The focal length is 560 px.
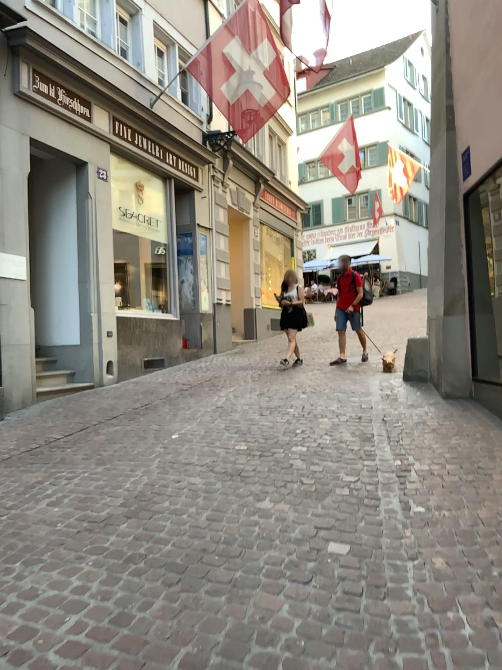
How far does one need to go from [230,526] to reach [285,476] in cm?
77

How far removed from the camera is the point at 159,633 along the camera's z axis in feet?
6.57

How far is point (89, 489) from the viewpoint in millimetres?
3424

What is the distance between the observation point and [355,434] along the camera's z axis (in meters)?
4.44

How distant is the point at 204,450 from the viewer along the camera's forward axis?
4.13 meters

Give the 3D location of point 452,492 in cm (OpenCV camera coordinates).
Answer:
(116, 94, 322)

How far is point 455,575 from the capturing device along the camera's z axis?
2361 mm

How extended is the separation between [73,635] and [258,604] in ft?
2.27

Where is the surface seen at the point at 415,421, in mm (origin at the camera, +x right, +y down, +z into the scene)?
(1391, 785, 4707)

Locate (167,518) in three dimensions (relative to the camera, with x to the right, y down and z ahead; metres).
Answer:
(-0.44, 1.01, 2.98)

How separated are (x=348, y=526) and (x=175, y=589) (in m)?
0.99

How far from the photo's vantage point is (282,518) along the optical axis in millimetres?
2967

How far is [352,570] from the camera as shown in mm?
2430

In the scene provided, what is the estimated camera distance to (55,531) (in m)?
2.85

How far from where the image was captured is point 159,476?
3.61m
